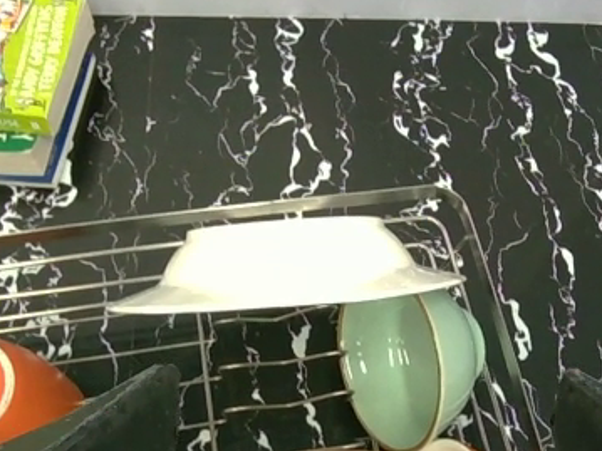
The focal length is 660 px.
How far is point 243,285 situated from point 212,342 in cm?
19.7

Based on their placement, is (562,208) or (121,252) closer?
(121,252)

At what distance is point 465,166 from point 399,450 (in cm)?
29.3

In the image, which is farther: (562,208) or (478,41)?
(478,41)

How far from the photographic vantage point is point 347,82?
644 mm

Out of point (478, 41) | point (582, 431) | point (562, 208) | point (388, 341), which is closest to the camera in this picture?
point (582, 431)

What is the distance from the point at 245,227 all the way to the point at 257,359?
180mm

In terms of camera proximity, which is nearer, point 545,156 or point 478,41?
point 545,156

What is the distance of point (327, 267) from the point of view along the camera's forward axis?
0.333 m

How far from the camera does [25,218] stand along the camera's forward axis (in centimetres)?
55.6

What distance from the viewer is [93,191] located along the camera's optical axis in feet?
1.873

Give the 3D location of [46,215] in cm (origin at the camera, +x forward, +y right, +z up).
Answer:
(55.8, -20.5, 0.7)

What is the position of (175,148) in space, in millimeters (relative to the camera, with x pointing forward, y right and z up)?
(597, -108, 66)

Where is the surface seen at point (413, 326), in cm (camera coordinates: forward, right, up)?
(42.9, 7.5, -6.7)

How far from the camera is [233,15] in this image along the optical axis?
26.86 inches

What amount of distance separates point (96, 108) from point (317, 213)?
222 mm

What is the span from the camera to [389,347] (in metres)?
0.442

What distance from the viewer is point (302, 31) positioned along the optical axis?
0.675 meters

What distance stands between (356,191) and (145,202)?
0.585 feet

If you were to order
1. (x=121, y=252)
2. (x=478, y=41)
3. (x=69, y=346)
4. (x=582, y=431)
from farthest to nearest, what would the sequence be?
(x=478, y=41) → (x=121, y=252) → (x=69, y=346) → (x=582, y=431)

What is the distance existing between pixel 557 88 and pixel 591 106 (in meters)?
0.038

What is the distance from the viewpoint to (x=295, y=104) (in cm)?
62.7

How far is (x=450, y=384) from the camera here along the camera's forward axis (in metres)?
0.358
